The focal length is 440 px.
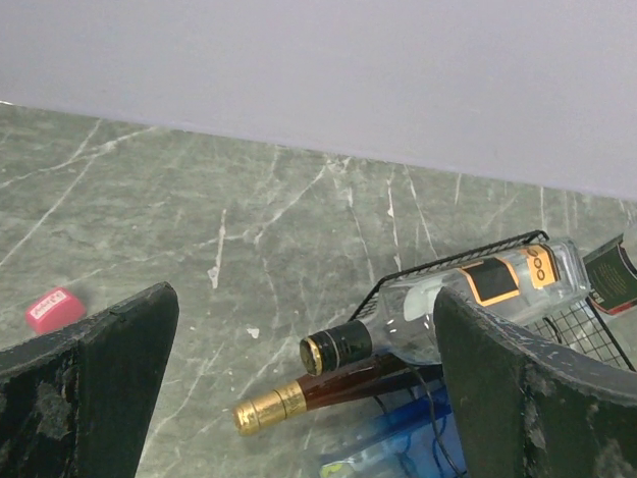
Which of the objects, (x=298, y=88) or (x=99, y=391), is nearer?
(x=99, y=391)

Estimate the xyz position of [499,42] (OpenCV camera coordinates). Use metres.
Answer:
(0.209, -0.226, 0.502)

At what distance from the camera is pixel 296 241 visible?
0.539m

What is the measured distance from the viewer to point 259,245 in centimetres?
52.3

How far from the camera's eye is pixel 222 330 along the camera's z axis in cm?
46.0

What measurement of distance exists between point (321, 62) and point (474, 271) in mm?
311

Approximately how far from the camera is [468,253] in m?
0.573

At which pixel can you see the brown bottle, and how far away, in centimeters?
(339,386), 40.5 centimeters

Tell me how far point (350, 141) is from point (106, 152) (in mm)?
315

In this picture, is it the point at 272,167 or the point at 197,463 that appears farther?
the point at 272,167

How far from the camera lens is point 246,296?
487 millimetres

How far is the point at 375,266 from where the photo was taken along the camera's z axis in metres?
0.549

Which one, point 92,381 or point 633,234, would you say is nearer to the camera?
point 92,381

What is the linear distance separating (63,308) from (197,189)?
20.9cm

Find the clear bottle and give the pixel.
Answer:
(462, 289)

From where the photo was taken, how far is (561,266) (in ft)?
1.269

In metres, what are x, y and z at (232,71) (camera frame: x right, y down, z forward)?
(-0.102, -0.198, 0.523)

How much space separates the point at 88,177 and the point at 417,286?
0.398 meters

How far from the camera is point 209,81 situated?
53.2 cm
